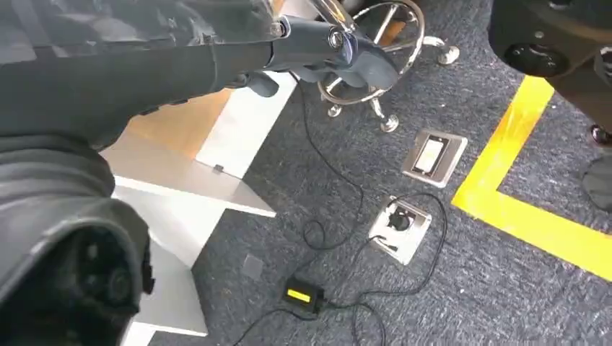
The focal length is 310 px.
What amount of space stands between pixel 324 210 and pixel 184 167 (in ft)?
1.33

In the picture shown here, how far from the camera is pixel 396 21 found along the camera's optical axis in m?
0.90

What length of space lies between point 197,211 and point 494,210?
91.5 centimetres

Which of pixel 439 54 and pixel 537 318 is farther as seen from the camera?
pixel 439 54

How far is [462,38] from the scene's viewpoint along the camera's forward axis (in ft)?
2.43

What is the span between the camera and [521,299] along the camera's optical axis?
492 millimetres

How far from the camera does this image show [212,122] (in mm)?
1034

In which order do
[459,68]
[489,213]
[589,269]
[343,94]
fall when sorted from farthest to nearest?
[343,94] > [459,68] > [489,213] > [589,269]

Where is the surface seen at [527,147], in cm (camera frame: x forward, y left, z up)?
(56.4, -39.8, 5.0)

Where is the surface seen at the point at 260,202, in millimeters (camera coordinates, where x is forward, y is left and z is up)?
(997, 162, -90)

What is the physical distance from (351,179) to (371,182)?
0.201ft

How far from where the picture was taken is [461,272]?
0.56 metres

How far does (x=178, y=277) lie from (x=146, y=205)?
269 millimetres

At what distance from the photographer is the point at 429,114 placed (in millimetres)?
727

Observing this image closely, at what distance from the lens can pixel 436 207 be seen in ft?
2.09

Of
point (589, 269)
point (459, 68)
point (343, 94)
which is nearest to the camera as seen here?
point (589, 269)

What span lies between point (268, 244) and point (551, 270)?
686mm

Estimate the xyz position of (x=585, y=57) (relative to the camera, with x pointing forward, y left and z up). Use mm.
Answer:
(223, -200, 85)

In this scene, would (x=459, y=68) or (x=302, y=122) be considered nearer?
(x=459, y=68)

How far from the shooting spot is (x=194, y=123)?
1.00 meters

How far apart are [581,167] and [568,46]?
0.39m

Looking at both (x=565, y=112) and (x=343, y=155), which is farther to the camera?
(x=343, y=155)

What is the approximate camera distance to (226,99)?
104.0cm
